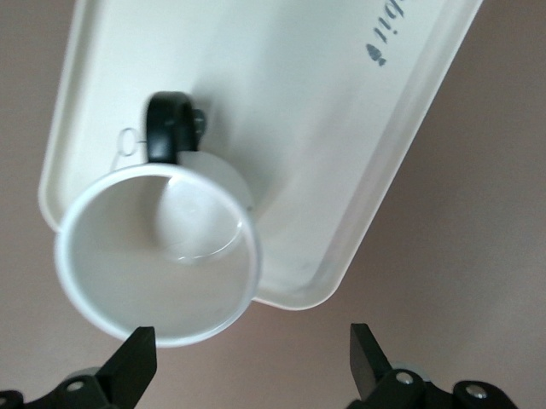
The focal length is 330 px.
[INFO] cup position in the image: (158, 256)
